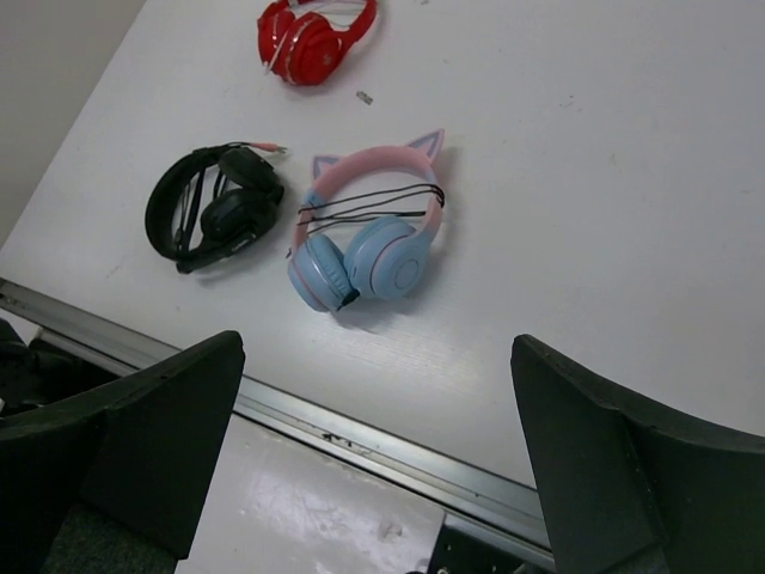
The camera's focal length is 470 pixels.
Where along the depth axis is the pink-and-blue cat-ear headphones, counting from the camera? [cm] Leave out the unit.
44.7
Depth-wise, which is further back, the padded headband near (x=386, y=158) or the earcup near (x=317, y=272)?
padded headband
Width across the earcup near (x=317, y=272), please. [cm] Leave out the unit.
5.7
